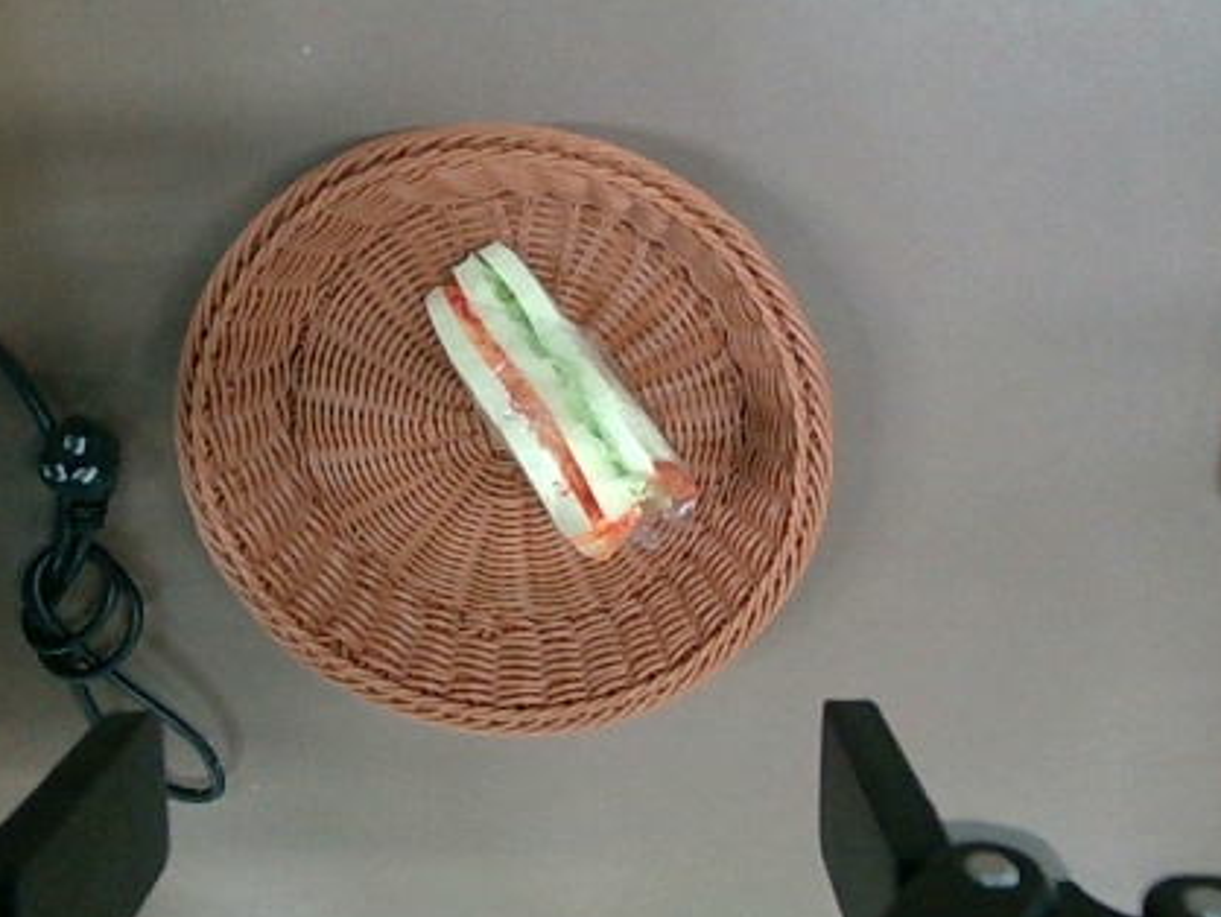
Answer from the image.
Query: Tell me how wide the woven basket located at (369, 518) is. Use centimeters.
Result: About 29.0 centimeters across.
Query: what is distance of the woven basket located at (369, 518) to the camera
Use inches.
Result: It's about 22.1 inches away.
